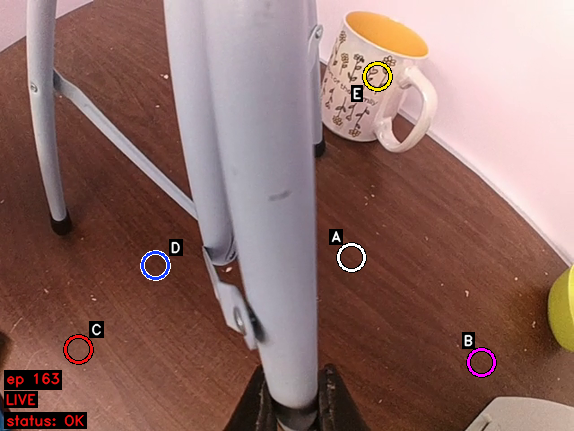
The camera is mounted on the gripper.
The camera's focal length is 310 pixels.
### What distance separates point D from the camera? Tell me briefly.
Roughly 22.1cm from the viewpoint.

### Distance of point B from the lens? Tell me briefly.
It's 22.6cm away.

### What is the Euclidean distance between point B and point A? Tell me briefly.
~16.8cm

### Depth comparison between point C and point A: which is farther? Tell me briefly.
Point A, by depth.

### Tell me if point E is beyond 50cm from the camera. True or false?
false

